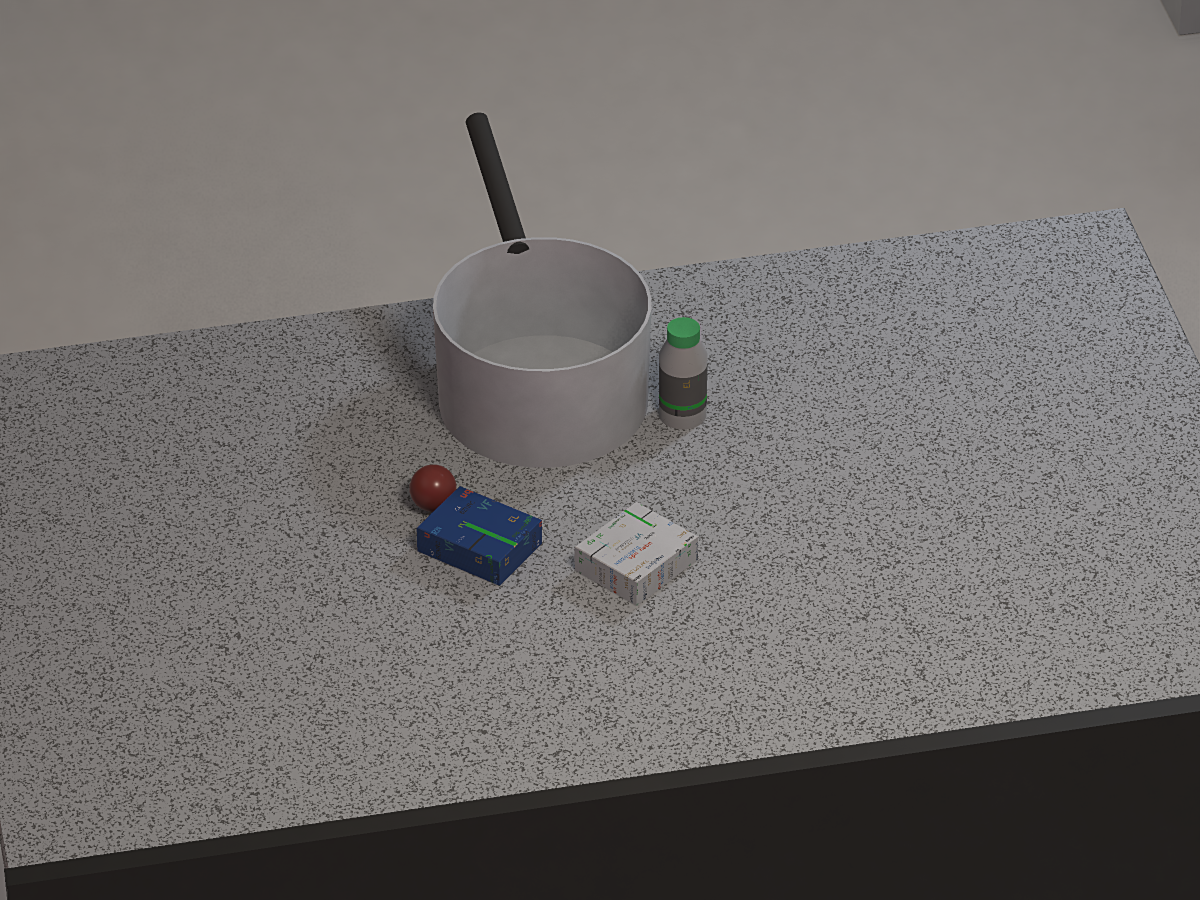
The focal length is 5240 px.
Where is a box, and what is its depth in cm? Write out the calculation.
Location: (636, 553)
Endpoints: (597, 582), (674, 524)
Size in pixels = √((674 − 597)² + (582 − 524)²) = 96 px
True size ≈ 8.9 cm
Depth = focal length × true size ÷ size in pixels = 5240 × 8.9 ÷ 96 = 485.8 cm
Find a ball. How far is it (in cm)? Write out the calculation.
Location: (431, 486)
Endpoints: (414, 502), (447, 469)
Size in pixels = √((447 − 414)² + (502 − 469)²) = 47 px
True size ≈ 4.2 cm
Depth = focal length × true size ÷ size in pixels = 5240 × 4.2 ÷ 47 = 468.3 cm
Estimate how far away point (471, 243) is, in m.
6.086
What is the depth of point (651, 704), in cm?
453.4
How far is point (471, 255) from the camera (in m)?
4.840
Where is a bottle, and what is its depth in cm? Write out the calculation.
Location: (683, 376)
Endpoints: (659, 373), (706, 373)
Size in pixels = 706 − 659 = 47 px
True size ≈ 4.3 cm
Depth = focal length × true size ÷ size in pixels = 5240 × 4.3 ÷ 47 = 479.4 cm
